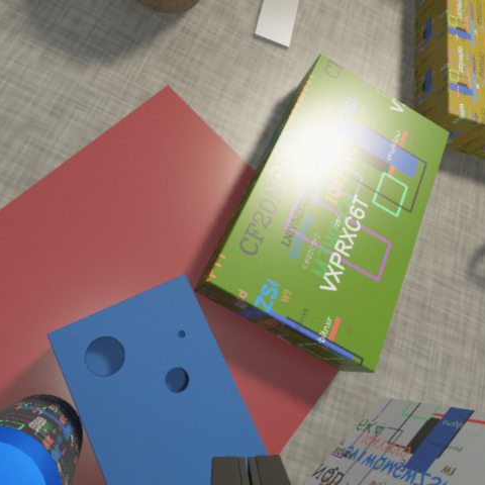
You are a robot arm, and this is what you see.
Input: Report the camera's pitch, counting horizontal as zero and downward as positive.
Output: 66 degrees
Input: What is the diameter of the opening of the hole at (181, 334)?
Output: 0.4cm
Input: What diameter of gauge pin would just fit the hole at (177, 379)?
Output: 1.3cm
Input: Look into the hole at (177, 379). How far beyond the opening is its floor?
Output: 1.2cm
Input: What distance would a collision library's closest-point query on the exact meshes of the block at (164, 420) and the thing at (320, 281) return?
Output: 1.6cm
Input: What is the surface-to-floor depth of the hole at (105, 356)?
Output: 1.2cm
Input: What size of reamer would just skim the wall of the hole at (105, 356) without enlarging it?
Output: 2.1cm
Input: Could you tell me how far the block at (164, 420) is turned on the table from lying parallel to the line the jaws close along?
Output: 66 degrees
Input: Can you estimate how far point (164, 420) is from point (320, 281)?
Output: 13.6cm
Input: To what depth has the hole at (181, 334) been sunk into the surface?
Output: 0.3cm
